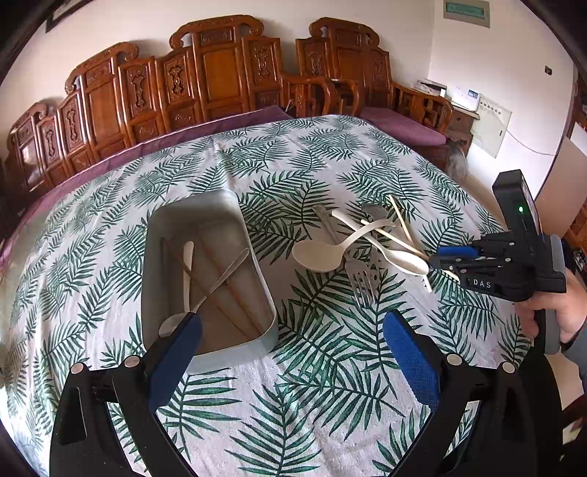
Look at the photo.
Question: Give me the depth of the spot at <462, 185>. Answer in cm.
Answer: 139.8 centimetres

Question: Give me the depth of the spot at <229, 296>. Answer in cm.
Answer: 23.8 centimetres

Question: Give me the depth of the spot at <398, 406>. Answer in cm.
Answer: 15.8 centimetres

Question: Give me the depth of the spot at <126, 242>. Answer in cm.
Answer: 29.0 centimetres

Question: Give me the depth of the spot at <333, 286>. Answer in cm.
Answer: 25.0 centimetres

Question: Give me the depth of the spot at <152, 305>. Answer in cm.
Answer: 18.6 centimetres

